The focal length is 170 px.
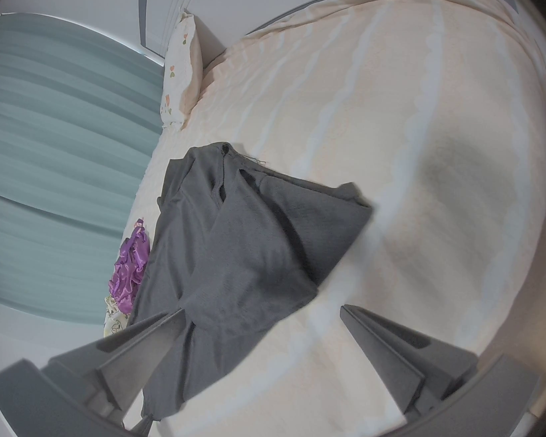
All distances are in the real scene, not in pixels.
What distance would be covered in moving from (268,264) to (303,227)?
3.9 centimetres

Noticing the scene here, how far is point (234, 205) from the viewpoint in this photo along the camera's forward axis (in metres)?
0.167

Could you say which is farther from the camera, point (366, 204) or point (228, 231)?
point (228, 231)

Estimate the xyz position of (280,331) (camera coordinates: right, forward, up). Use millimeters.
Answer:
(7, 115, -85)

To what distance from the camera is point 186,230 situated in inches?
9.89

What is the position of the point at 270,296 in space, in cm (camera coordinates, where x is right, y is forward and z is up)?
(-0.1, 12.1, -5.8)

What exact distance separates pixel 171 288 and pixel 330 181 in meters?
0.275

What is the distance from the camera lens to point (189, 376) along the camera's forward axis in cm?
15.8

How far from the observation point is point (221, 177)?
223 mm

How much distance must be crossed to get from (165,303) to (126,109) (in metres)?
1.632

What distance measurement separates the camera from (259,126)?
0.689ft

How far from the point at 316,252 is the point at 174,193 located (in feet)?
1.066

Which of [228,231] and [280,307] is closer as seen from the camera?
[280,307]

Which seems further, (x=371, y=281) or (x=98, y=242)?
(x=98, y=242)

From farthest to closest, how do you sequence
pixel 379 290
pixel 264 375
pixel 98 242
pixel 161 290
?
pixel 98 242 → pixel 161 290 → pixel 264 375 → pixel 379 290

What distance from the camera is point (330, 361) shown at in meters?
0.087

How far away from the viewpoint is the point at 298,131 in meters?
0.162

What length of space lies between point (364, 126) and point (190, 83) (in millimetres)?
618

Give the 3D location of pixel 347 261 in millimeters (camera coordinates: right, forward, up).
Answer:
(47, 103, -26)

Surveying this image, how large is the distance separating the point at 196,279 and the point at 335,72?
0.934ft

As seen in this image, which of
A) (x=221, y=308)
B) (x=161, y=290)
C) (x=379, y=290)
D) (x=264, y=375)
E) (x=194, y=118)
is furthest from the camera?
(x=194, y=118)

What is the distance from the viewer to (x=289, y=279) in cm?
11.7

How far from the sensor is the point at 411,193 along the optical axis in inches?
3.45
